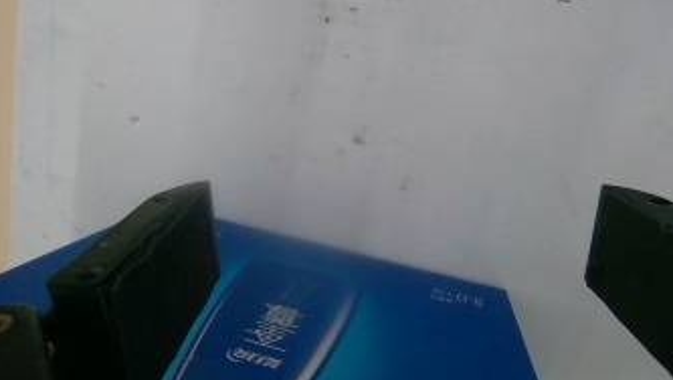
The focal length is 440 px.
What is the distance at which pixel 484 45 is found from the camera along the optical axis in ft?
0.83

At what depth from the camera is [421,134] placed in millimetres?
272

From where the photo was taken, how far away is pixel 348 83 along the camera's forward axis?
273mm

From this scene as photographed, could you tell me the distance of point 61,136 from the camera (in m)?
0.32

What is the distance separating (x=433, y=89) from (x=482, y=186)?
6.8cm

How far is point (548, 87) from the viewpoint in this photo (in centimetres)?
25.2

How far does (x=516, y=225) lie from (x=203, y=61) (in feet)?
0.75

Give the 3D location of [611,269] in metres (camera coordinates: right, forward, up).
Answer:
(0.053, 0.082, -0.015)

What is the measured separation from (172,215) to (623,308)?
0.09m

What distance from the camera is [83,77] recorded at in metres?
0.31

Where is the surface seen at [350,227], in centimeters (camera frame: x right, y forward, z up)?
(1.0, 29.7, -2.5)

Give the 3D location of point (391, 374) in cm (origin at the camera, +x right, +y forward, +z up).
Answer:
(2.3, 18.8, -7.8)

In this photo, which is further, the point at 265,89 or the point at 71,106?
the point at 71,106

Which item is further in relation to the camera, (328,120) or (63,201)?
(63,201)

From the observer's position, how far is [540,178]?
0.872 ft

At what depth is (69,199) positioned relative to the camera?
1.096ft

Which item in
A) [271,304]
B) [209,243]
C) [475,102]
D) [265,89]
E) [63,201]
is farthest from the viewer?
[63,201]

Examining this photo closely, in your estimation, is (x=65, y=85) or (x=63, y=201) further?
(x=63, y=201)

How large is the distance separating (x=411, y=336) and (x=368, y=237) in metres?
0.09

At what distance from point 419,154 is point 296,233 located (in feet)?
0.33

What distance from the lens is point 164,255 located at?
0.248 ft

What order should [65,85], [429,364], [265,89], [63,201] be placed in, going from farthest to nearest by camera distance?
[63,201] > [65,85] > [265,89] > [429,364]

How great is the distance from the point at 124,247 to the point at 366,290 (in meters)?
0.19
